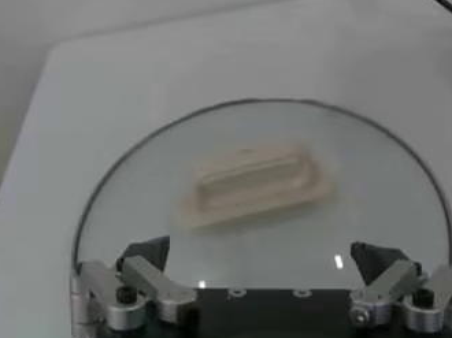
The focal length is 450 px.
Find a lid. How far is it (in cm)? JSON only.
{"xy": [297, 152], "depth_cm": 30.6}
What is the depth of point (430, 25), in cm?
51.4
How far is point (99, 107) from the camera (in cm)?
47.3
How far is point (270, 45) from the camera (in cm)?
52.2
